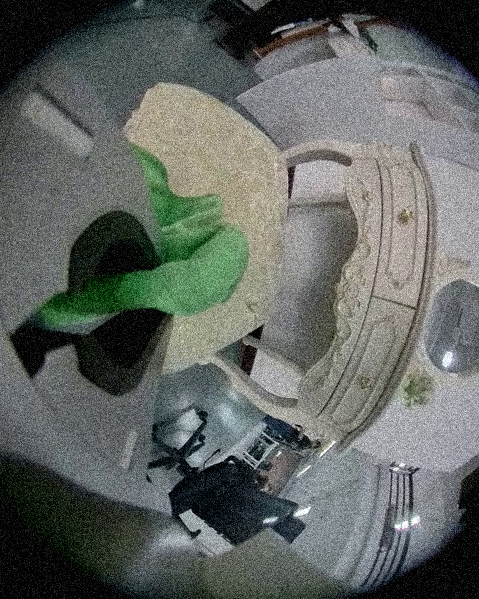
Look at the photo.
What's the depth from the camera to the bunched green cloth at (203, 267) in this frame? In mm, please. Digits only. 88
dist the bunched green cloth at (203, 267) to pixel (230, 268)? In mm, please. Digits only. 21
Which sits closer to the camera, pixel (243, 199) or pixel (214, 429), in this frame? pixel (243, 199)
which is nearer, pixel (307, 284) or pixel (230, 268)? pixel (230, 268)
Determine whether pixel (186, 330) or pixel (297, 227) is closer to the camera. pixel (186, 330)
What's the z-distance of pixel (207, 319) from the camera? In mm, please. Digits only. 161
